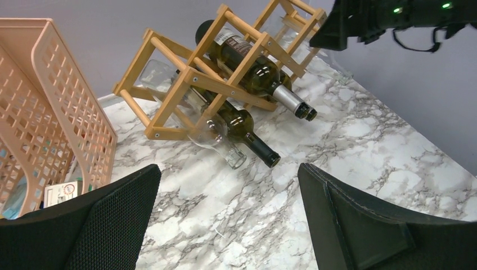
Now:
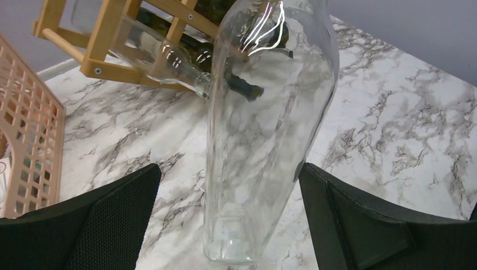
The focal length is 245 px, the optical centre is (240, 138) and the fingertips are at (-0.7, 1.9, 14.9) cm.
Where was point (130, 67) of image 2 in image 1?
[179, 128]
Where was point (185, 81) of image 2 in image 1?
[219, 148]
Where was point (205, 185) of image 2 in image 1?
[219, 228]
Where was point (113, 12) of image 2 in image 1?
[178, 96]
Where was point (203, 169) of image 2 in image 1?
[220, 213]
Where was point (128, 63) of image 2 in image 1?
[177, 125]
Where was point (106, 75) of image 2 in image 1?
[161, 137]
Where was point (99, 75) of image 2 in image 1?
[157, 137]
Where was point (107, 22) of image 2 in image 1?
[172, 101]
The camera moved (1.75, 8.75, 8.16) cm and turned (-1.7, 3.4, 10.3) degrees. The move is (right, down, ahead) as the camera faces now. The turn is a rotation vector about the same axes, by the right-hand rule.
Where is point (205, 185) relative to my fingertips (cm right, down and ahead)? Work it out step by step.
Same point in image 1: (219, 228)
Lens distortion: small
Without the rotation = (219, 228) rotated by (1.7, -3.4, -10.3) degrees = (220, 224)
Disparity in y = 224 - 185 = 39 px
Pixels from centre = 224 - 138 = 86 px
Depth = (focal length * move down - pixels from centre * move ahead) / disparity = (245 * 8.75 - 86 * 8.16) / 39 = (2143.75 - 701.76) / 39 = 1441.99 / 39 = 37.0 cm
Right of the camera ≈ -5.4 cm
Down from the camera ≈ 7.2 cm
Offset = (right, down, depth) - fingertips = (-5.4, 7.2, 37.0) - (-0.7, 1.9, 14.9) = (-4.7, 5.3, 22.1) cm
Between the fingers? no
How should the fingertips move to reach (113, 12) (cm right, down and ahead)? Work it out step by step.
Same point in image 1: (178, 96)
Lens distortion: small
Without the rotation = (178, 96) rotated by (1.7, -3.4, -10.3) degrees = (155, 101)
Disparity in y = 101 - 12 = 89 px
Pixels from centre = 101 - 138 = -37 px
Depth = (focal length * move down - pixels from centre * move ahead) / disparity = (245 * 8.75 - (-37) * 8.16) / 89 = (2143.75 - (-301.92)) / 89 = 2445.67 / 89 = 27.5 cm
Right of the camera ≈ -14.6 cm
Down from the camera ≈ -14.4 cm
Offset = (right, down, depth) - fingertips = (-14.6, -14.4, 27.5) - (-0.7, 1.9, 14.9) = (-13.9, -16.3, 12.6) cm
Between the fingers? no
